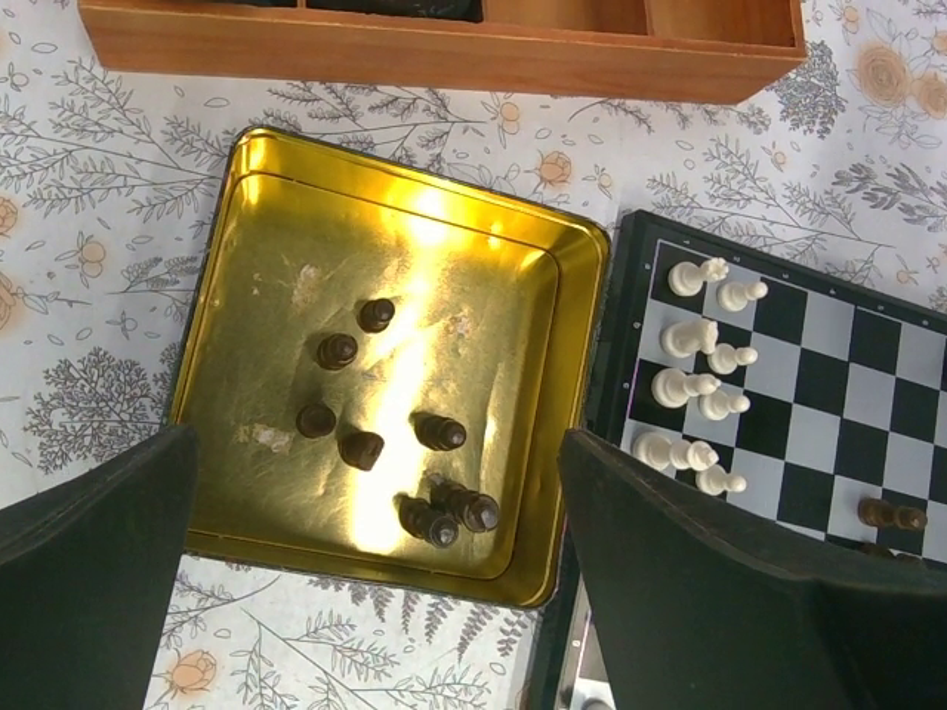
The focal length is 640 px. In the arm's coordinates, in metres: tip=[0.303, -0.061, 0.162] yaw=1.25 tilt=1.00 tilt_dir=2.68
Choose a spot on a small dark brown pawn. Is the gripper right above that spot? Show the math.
Small dark brown pawn: at (358, 444)
Where the gripper would land: (321, 439)
Error right in the image: about 0.015 m
Error up in the image: about -0.002 m
Image right, in the arm's axes = (cos(yaw), sin(yaw)) = (cos(1.25), sin(1.25)) = (0.315, 0.949)
Image up, in the arm's axes = (-sin(yaw), cos(yaw)) = (-0.949, 0.315)
Move = error right * image right + error up * image up = 0.015 * (0.315, 0.949) + (-0.002) * (-0.949, 0.315) = (0.007, 0.014) m
Target = tip + move = (0.303, -0.061) + (0.007, 0.014) = (0.310, -0.047) m
Distance to move = sqrt(0.007^2 + 0.014^2) = 0.016 m
Lined up (within 0.02 m)? 0.016 < 0.02, so yes
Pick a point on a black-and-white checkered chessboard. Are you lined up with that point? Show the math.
Black-and-white checkered chessboard: at (860, 428)
Where the gripper would land: (321, 439)
Error right in the image: about 0.295 m
Error up in the image: about 0.006 m
Image right, in the arm's axes = (cos(yaw), sin(yaw)) = (cos(1.25), sin(1.25)) = (0.315, 0.949)
Image up, in the arm's axes = (-sin(yaw), cos(yaw)) = (-0.949, 0.315)
Move = error right * image right + error up * image up = 0.295 * (0.315, 0.949) + 0.006 * (-0.949, 0.315) = (0.087, 0.282) m
Target = tip + move = (0.303, -0.061) + (0.087, 0.282) = (0.390, 0.221) m
Distance to move = sqrt(0.087^2 + 0.282^2) = 0.295 m
Lined up (within 0.02 m)? 0.295 >= 0.02, so no
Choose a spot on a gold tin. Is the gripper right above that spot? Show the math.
Gold tin: at (346, 230)
Where the gripper would land: (321, 439)
Error right in the image: about 0.012 m
Error up in the image: about 0.100 m
Image right, in the arm's axes = (cos(yaw), sin(yaw)) = (cos(1.25), sin(1.25)) = (0.315, 0.949)
Image up, in the arm's axes = (-sin(yaw), cos(yaw)) = (-0.949, 0.315)
Move = error right * image right + error up * image up = 0.012 * (0.315, 0.949) + 0.100 * (-0.949, 0.315) = (-0.091, 0.043) m
Target = tip + move = (0.303, -0.061) + (-0.091, 0.043) = (0.212, -0.018) m
Distance to move = sqrt((-0.091)^2 + 0.043^2) = 0.101 m
Lined up (within 0.02 m)? 0.101 >= 0.02, so no
